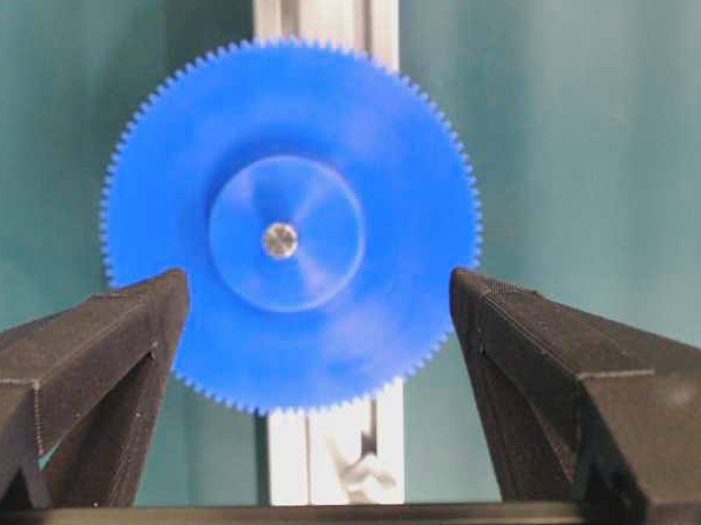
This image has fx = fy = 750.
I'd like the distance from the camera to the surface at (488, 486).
Approximately 13.9in.
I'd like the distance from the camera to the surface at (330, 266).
Approximately 11.2in.
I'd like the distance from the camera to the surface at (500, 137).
Approximately 13.1in.
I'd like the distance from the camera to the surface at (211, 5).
Approximately 13.0in.
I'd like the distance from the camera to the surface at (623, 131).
Approximately 13.0in.
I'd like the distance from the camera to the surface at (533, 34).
Approximately 12.8in.
